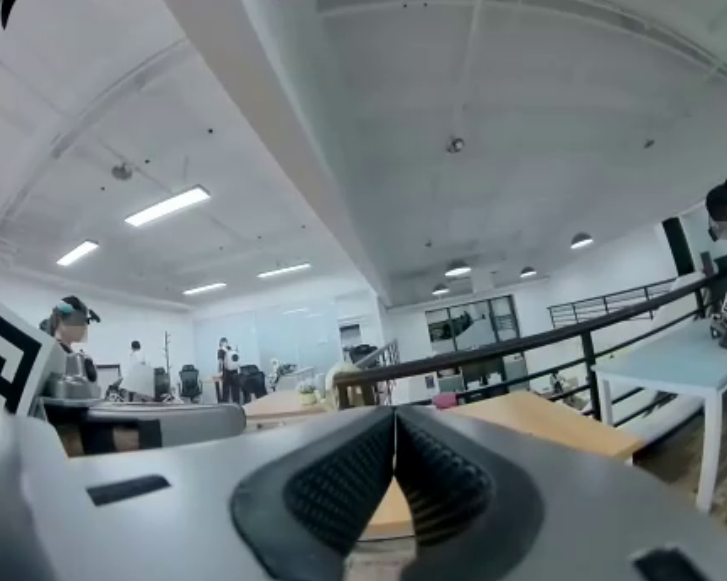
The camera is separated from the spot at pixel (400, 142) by 2.92 m.
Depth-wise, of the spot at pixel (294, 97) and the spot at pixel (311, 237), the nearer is the spot at pixel (294, 97).
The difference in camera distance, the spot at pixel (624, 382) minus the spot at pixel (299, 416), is -0.87 m.
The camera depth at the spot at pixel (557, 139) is 2.73 m.
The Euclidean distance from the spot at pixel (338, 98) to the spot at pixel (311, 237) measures 3.55 m.
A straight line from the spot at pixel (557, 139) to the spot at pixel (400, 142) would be 2.40 m long.
